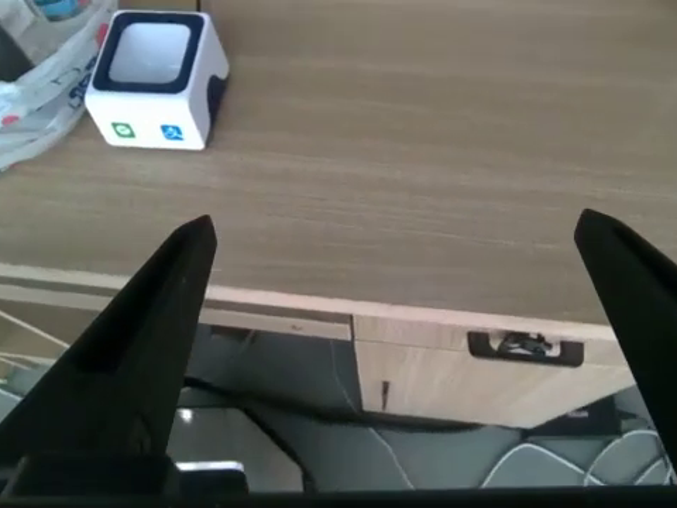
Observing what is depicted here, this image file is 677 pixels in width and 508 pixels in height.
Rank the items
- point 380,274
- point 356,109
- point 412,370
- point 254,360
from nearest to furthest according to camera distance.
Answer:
point 380,274 → point 356,109 → point 412,370 → point 254,360

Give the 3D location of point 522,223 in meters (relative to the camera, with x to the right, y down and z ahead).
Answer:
(0.161, -0.027, 0.393)

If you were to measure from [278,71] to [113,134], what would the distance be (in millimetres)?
182

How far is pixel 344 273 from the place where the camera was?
373 mm

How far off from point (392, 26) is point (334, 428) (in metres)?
0.800

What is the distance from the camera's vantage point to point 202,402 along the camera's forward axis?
3.399ft

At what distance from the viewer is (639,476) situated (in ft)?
3.175

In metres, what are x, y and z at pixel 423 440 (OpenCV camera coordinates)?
(0.185, 0.403, 0.979)

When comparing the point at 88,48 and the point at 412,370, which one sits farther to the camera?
the point at 412,370

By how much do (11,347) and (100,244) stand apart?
0.815 meters

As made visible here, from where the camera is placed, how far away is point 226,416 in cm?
101.6

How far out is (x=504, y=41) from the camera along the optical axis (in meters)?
0.519

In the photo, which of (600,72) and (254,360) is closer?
(600,72)

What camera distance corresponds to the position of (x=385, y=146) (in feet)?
1.442

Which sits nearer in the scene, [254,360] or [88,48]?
[88,48]

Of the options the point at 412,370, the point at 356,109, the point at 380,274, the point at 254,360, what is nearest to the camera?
the point at 380,274

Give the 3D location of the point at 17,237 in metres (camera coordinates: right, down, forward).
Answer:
(-0.277, -0.014, 0.401)

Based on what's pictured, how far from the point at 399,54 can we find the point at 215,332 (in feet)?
2.780

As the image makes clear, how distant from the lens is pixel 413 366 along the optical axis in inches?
22.77

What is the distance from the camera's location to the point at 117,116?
1.361ft

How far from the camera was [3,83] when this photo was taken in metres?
0.384

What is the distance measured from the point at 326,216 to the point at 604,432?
0.935m

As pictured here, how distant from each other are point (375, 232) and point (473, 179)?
108 millimetres
